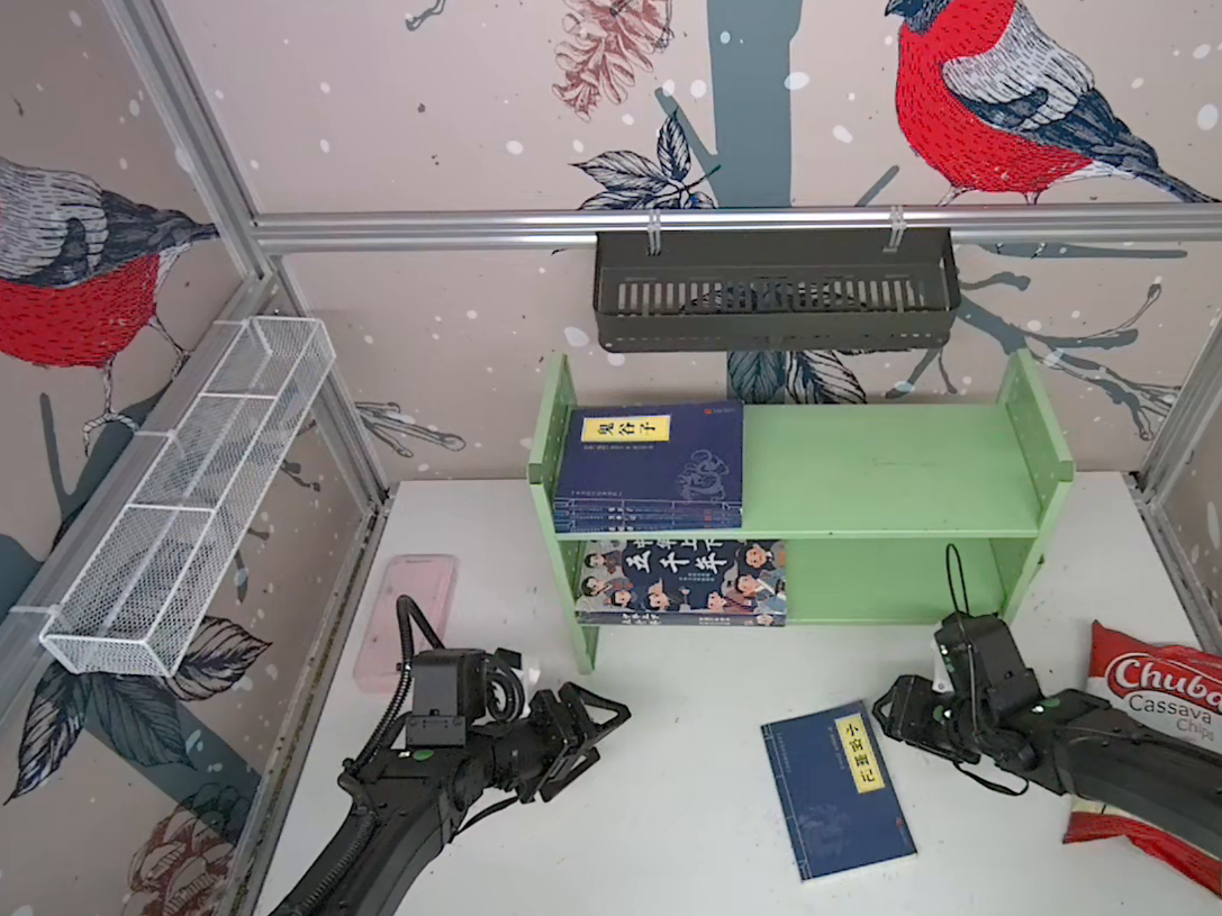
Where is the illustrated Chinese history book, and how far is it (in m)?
(621, 581), 0.923 m
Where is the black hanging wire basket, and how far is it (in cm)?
(682, 291), 107.7 cm
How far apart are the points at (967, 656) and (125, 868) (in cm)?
80.9
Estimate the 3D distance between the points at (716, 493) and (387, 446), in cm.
64.9
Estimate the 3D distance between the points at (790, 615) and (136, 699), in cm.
65.5
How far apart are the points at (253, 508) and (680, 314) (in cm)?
55.1
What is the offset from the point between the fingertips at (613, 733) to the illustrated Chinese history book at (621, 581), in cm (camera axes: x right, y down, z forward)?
-0.1, -15.5, 7.2
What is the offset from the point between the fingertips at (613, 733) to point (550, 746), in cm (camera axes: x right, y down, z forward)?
-4.6, -0.8, -9.4
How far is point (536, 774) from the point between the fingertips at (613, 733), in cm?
10.9
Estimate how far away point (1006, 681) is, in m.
0.708
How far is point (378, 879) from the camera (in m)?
0.512
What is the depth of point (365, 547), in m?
1.221
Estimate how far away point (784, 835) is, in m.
0.887
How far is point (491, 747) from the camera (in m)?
0.722
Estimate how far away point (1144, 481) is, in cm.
124.6
